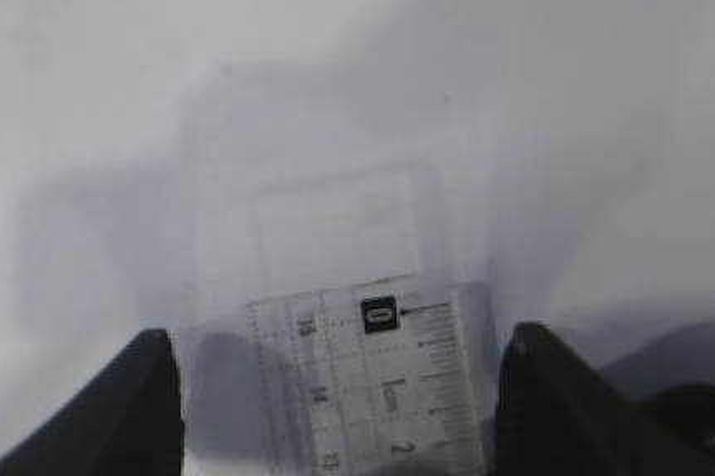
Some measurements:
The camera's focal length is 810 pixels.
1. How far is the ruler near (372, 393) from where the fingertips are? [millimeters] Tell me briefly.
The ruler near (372, 393) lies roughly 14 mm from the fingertips.
